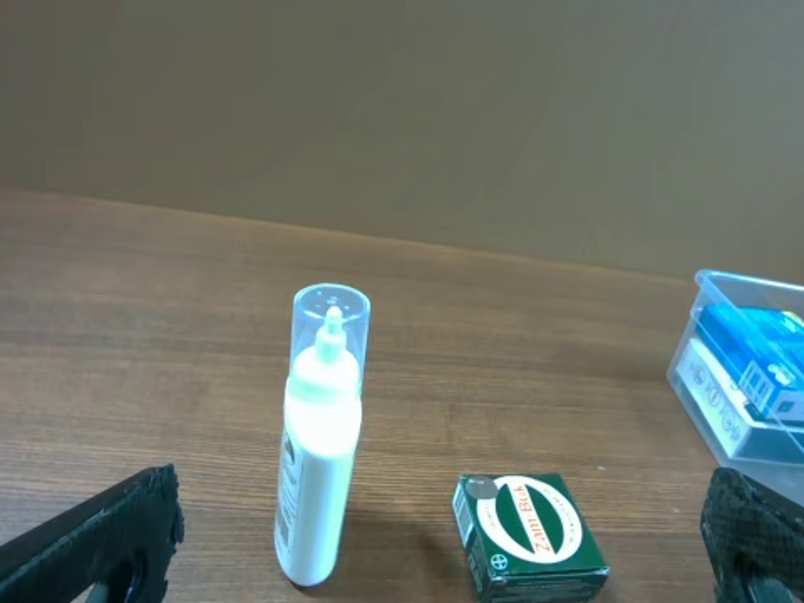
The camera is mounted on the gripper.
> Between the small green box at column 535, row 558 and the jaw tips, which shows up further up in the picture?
the jaw tips
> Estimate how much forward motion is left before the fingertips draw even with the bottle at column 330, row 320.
100 mm
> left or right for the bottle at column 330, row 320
left
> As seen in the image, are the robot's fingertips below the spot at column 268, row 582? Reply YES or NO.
NO
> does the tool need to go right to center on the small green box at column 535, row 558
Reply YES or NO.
YES
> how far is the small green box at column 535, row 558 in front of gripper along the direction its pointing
110 mm
